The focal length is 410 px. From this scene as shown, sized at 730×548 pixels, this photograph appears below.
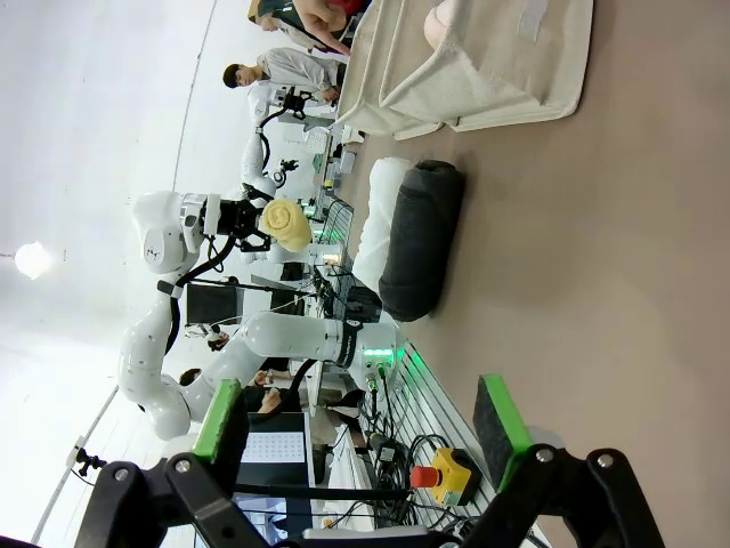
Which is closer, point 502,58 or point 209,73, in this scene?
point 502,58

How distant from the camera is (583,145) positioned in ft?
0.979

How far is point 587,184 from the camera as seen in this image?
292mm

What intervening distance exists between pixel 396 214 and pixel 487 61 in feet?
0.879

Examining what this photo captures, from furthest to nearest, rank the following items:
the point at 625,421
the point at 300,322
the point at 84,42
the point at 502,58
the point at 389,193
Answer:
the point at 84,42, the point at 300,322, the point at 389,193, the point at 502,58, the point at 625,421

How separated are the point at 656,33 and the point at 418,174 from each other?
1.070ft

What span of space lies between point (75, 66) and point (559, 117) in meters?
4.986

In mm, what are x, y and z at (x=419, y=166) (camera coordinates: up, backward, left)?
(150, -518, -69)

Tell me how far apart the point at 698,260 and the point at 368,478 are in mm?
1059

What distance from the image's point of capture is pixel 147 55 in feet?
11.479

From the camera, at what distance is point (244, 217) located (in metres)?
0.808

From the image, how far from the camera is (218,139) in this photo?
3.922m

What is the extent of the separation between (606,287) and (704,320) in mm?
89

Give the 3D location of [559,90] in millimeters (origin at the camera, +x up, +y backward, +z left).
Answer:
(166, -307, -169)

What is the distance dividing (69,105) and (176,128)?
1354mm

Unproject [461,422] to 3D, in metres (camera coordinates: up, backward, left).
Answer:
(-0.258, -0.715, -0.175)

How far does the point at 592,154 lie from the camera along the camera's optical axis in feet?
0.945

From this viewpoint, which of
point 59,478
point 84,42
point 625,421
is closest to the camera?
point 625,421

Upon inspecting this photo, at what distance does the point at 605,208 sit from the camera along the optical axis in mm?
271

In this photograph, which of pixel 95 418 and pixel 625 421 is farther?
pixel 95 418

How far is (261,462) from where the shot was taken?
118.6cm

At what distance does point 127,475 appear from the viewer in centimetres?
8.3

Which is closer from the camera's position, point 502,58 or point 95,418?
point 502,58
